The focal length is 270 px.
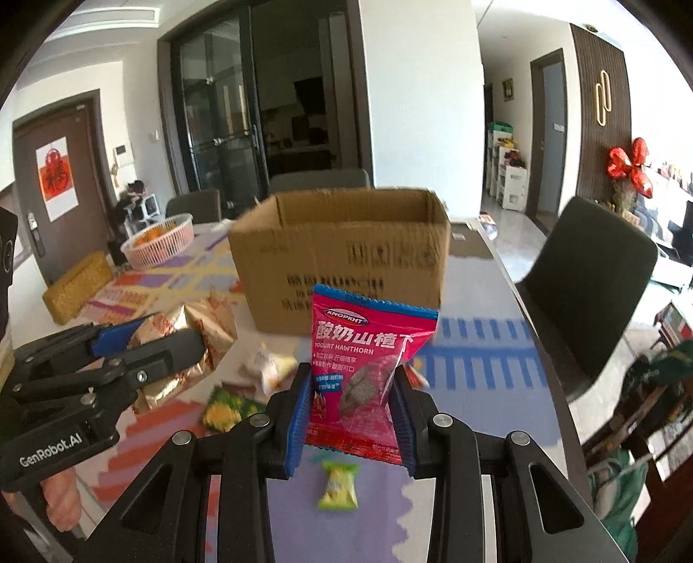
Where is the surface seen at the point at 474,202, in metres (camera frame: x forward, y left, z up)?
(1.310, -0.692, 0.535)

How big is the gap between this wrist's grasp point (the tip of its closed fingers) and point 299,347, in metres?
0.21

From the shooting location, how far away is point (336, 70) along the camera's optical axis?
116.6 cm

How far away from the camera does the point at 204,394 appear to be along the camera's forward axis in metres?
0.27

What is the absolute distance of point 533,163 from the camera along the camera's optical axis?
2453 mm

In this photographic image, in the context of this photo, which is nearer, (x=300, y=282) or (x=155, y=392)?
(x=155, y=392)

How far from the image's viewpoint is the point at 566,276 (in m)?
0.55

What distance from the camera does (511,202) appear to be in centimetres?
293.0

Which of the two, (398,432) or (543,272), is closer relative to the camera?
(398,432)

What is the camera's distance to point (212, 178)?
5.630 ft

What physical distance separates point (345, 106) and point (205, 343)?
163.3 centimetres

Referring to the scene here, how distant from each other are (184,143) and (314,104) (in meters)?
2.17

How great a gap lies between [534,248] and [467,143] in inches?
61.36

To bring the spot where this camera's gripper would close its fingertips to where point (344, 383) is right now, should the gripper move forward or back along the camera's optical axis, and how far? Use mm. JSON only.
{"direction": "back", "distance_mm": 26}

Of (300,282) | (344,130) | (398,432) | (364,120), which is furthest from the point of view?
(344,130)

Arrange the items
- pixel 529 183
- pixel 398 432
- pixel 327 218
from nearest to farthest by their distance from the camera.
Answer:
pixel 398 432 → pixel 327 218 → pixel 529 183

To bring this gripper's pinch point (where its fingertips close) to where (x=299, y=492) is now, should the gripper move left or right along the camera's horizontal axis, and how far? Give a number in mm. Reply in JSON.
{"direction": "left", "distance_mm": 45}

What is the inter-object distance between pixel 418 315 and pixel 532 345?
280 millimetres

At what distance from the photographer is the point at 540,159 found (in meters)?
2.38

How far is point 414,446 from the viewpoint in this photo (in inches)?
2.67

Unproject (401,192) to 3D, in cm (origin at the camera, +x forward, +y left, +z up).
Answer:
(34.3, -7.0, 14.5)

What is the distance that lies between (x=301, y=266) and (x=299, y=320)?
8.0 centimetres

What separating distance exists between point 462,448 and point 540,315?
784 millimetres

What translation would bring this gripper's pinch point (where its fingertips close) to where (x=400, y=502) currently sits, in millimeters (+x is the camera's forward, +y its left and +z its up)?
(41, -40, -131)

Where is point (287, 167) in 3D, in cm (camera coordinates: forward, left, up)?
(331.8, 86.7, 180.7)

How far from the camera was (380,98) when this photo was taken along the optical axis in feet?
3.57

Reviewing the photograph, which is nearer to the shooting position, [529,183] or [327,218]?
[327,218]
